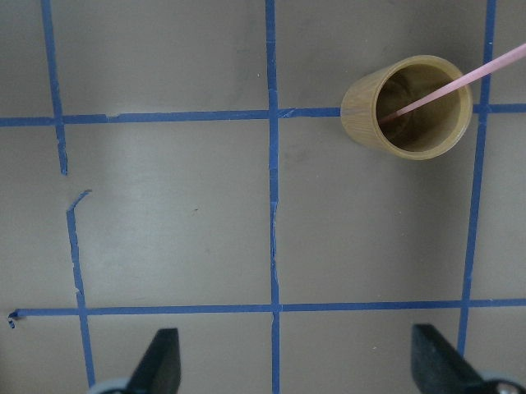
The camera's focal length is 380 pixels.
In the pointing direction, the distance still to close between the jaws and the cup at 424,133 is 23.1 cm.
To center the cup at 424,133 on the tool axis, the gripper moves 14.5 cm to the right and 9.6 cm up.
